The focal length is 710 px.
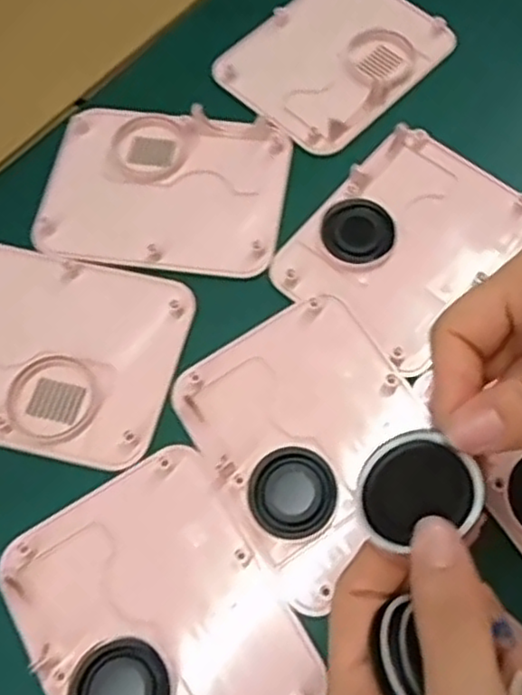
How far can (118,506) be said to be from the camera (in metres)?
0.326

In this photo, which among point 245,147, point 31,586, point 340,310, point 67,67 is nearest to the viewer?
point 31,586

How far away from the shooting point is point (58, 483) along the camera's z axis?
13.01 inches

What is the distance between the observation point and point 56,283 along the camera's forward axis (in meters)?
0.367

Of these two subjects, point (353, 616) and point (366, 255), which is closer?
point (353, 616)

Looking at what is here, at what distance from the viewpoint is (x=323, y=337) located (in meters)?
0.343

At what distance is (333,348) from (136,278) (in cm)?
10.7

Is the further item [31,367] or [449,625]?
[31,367]

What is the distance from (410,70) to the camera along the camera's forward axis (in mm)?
406

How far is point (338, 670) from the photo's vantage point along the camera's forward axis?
0.216 meters

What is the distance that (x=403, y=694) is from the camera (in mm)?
207

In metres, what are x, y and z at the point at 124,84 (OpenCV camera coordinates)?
(-0.081, -0.157, 0.419)

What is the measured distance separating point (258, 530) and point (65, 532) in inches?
3.30

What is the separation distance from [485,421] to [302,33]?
12.17 inches

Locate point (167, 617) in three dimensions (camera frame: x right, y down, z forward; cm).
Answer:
(-3.8, 11.2, 30.7)

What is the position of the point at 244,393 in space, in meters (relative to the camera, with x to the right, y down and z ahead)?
(-0.007, 0.021, 0.338)

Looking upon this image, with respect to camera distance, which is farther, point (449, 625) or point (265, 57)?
point (265, 57)

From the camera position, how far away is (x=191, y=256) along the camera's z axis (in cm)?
36.7

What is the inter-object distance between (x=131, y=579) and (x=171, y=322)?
0.118m

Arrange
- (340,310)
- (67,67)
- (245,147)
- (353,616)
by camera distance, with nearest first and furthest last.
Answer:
(353,616)
(340,310)
(245,147)
(67,67)

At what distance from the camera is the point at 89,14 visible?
43.9 centimetres

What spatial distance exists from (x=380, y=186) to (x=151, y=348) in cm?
14.7

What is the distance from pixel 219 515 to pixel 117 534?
0.046 meters
